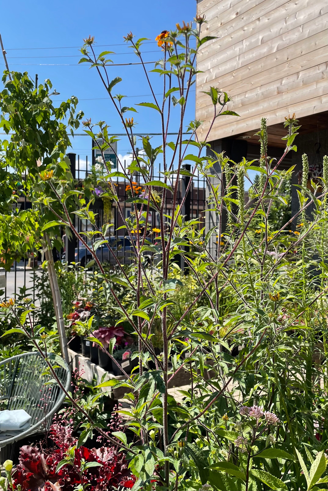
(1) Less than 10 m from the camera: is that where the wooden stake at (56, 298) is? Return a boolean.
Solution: True
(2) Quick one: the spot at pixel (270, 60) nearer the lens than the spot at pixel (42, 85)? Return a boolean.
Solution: False
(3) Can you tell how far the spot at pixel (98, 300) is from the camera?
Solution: 5.09 m
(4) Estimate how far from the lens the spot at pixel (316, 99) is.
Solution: 5.45 m
